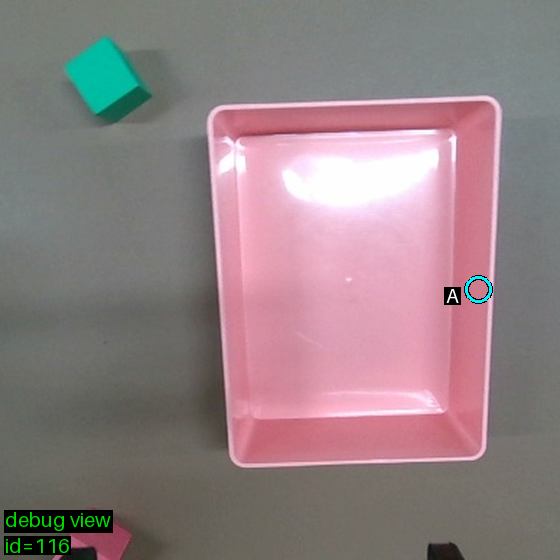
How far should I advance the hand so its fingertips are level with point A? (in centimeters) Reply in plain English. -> Still 36.0 cm.
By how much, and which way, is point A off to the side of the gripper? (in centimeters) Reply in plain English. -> Approximately 17.8 cm to the right.
